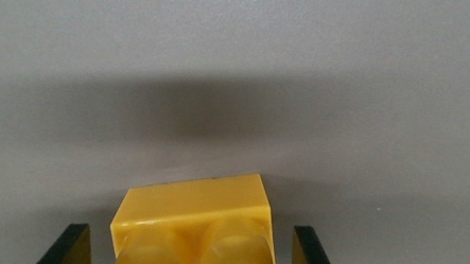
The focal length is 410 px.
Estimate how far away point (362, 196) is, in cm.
19.8
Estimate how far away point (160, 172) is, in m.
0.19
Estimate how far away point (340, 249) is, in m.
0.20
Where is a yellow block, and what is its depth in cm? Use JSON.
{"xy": [201, 231], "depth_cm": 16.4}
